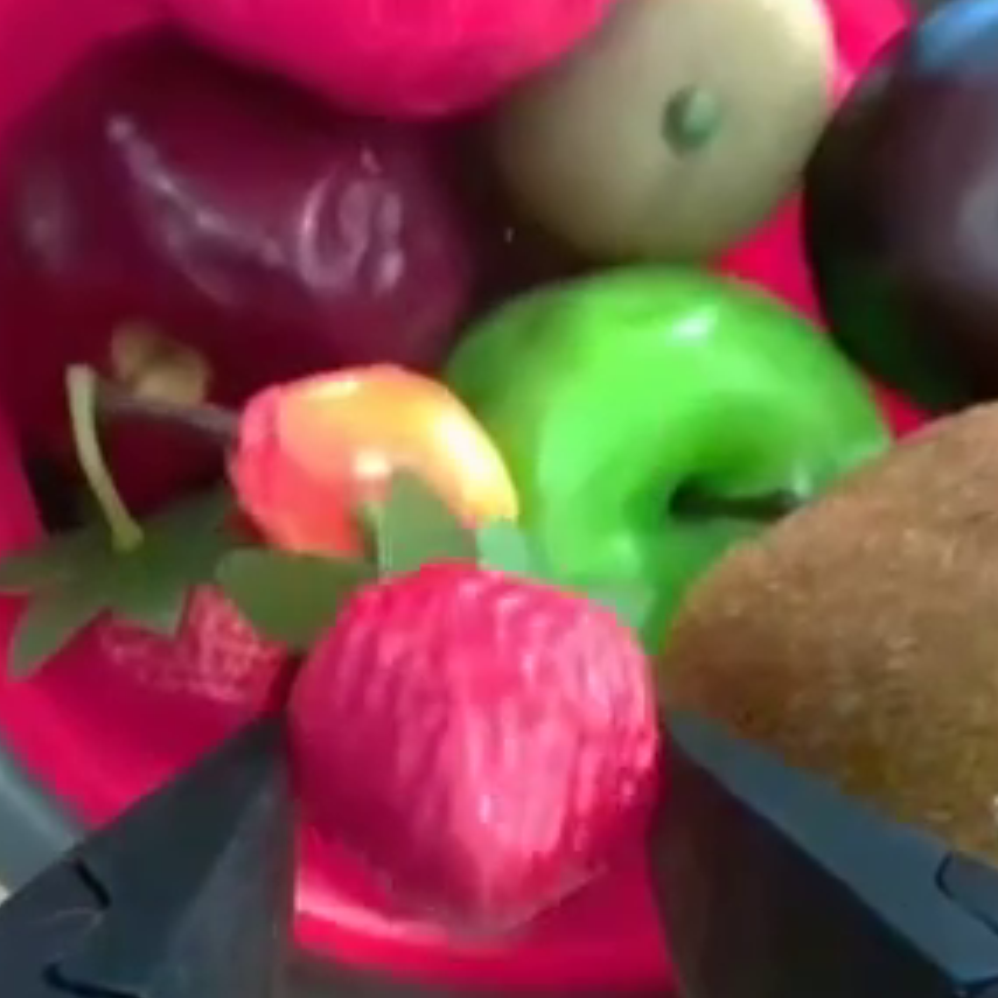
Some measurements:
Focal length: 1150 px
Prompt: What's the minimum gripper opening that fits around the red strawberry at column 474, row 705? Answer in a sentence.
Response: The true width of the red strawberry at column 474, row 705 is 32mm.

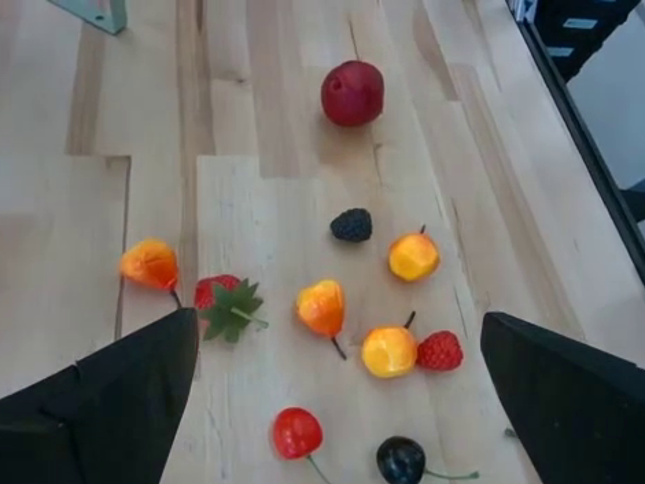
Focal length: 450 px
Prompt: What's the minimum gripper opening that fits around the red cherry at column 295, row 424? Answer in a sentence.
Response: The true width of the red cherry at column 295, row 424 is 24mm.

